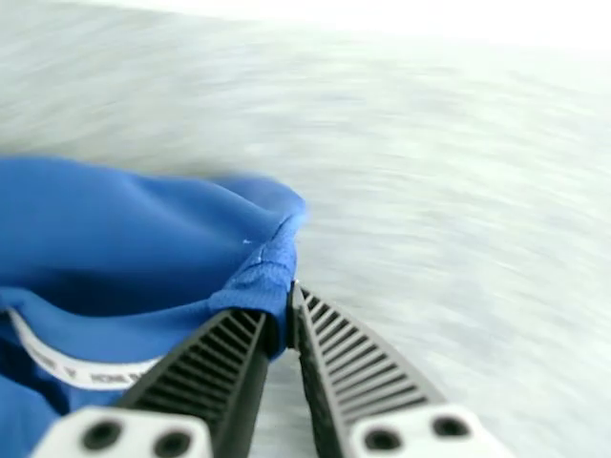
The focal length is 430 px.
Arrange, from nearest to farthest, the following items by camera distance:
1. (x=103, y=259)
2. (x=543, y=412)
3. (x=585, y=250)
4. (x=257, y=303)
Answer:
(x=257, y=303) → (x=103, y=259) → (x=543, y=412) → (x=585, y=250)

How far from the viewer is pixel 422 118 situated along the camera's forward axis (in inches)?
12.94

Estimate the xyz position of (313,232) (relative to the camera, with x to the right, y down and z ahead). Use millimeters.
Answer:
(6, 2, 289)

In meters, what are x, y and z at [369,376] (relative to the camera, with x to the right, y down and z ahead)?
(0.013, 0.030, 0.089)

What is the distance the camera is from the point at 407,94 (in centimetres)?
33.3

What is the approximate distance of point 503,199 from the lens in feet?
1.041

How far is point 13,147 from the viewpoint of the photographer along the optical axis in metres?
0.275

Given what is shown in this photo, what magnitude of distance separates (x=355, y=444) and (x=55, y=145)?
0.283 metres

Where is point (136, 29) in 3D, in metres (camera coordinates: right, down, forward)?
(-0.122, -0.146, 0.314)

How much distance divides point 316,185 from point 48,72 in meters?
0.198

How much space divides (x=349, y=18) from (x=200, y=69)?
0.126 metres

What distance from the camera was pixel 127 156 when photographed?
0.935 feet

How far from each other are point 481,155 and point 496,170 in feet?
0.052

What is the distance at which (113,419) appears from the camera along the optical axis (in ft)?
0.242

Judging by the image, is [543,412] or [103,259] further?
[543,412]

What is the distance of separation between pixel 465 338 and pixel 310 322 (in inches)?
8.15

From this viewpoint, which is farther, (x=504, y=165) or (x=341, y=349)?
(x=504, y=165)

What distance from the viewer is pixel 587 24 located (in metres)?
0.375

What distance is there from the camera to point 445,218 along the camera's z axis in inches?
12.07

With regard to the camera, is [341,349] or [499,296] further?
[499,296]

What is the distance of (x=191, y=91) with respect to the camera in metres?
0.307

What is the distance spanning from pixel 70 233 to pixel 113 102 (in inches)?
4.43

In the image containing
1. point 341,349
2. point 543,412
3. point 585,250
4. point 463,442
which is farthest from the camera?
point 585,250
